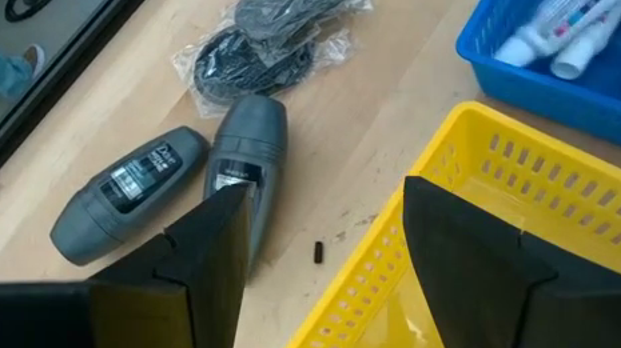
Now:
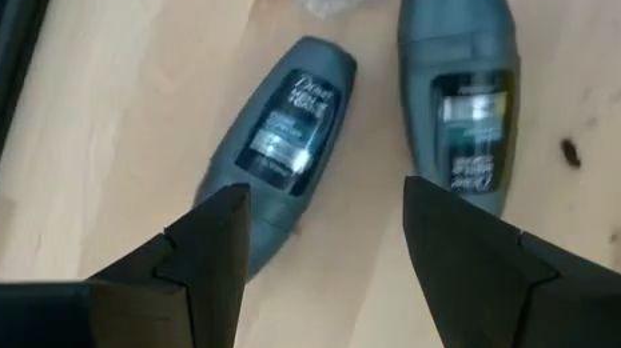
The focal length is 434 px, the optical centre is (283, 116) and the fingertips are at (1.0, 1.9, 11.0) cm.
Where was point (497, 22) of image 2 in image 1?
[275, 138]
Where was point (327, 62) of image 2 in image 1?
[189, 143]
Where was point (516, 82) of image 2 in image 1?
[268, 180]
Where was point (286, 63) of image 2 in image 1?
[164, 137]
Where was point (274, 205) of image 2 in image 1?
[110, 218]
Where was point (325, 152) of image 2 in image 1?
[156, 193]
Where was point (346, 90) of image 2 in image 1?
[189, 162]
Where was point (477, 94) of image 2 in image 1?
[233, 176]
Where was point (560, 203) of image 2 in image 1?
[300, 287]
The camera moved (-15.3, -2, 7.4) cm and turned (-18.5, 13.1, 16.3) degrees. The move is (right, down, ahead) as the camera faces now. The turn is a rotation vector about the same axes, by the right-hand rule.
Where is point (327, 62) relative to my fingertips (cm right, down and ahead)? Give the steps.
Match in image 1: (189, 143)
Lens distortion: small
Corrected for the turn = (189, 143) rotated by (18.5, -13.1, -16.3) degrees = (66, 42)
Shift in x = 66 - 327 = -261 px
Pixels from centre = 66 - 283 = -217 px
Depth = (focal length · move right - pixels from centre · move ahead) / shift = (434 · (-15.3) - (-217) · 7.4) / (-261) = (-6640.2 - (-1605.8)) / (-261) = -5034.4 / (-261) = 19.3 cm
Right of the camera = (x - centre x) · depth / focal length = (327 - 283) · 19.3 / 434 = 2.0 cm
Down from the camera = (y - centre y) · depth / focal length = (62 - 116) · 19.3 / 434 = -2.4 cm
Offset = (right, down, depth) - fingertips = (2.0, -2.4, 19.3) - (1.0, 1.9, 11.0) = (1.0, -4.3, 8.3) cm
Between the fingers? no
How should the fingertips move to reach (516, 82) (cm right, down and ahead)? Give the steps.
Match in image 1: (268, 180)
Lens distortion: small
Corrected for the turn = (268, 180) rotated by (18.5, -13.1, -16.3) degrees = (165, 56)
Shift in x = 165 - 516 = -351 px
Pixels from centre = 165 - 283 = -118 px
Depth = (focal length · move right - pixels from centre · move ahead) / shift = (434 · (-15.3) - (-118) · 7.4) / (-351) = (-6640.2 - (-873.2)) / (-351) = -5767 / (-351) = 16.4 cm
Right of the camera = (x - centre x) · depth / focal length = (516 - 283) · 16.4 / 434 = 8.8 cm
Down from the camera = (y - centre y) · depth / focal length = (82 - 116) · 16.4 / 434 = -1.3 cm
Offset = (right, down, depth) - fingertips = (8.8, -1.3, 16.4) - (1.0, 1.9, 11.0) = (7.8, -3.2, 5.4) cm
Between the fingers? no
